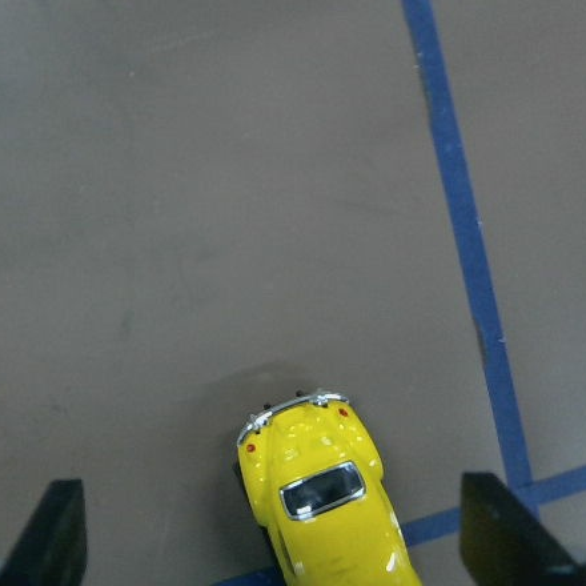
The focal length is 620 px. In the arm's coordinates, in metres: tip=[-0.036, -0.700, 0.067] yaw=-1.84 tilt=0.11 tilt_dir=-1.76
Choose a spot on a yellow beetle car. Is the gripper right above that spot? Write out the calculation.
Yellow beetle car: pixel (309, 462)
Going straight down, the gripper lands at: (243, 429)
Error right in the image ≈ 0.020 m
Error up in the image ≈ -0.008 m
Image right, in the arm's axes = (cos(yaw), sin(yaw)) = (cos(-1.84), sin(-1.84)) = (-0.266, -0.964)
Image up, in the arm's axes = (-sin(yaw), cos(yaw)) = (0.964, -0.266)
Move = error right * image right + error up * image up = 0.020 * (-0.266, -0.964) + (-0.008) * (0.964, -0.266) = (-0.013, -0.017) m
Target = tip + move = (-0.036, -0.700) + (-0.013, -0.017) = (-0.049, -0.717) m
Distance to move = sqrt((-0.013)^2 + (-0.017)^2) = 0.021 m
Lined up (within 0.02 m)? 0.021 >= 0.02, so no
